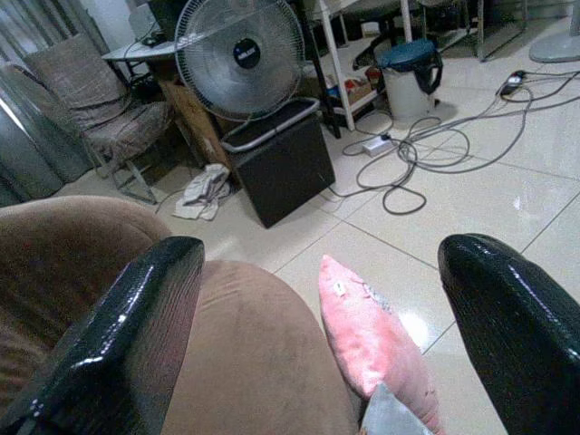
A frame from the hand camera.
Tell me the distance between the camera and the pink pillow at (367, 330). 585 mm
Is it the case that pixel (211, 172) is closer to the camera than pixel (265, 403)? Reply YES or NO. NO
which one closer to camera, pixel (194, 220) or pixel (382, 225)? pixel (382, 225)
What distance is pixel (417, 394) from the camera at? 619 mm
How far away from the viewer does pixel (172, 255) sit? 84 mm
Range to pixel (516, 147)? 1353 mm
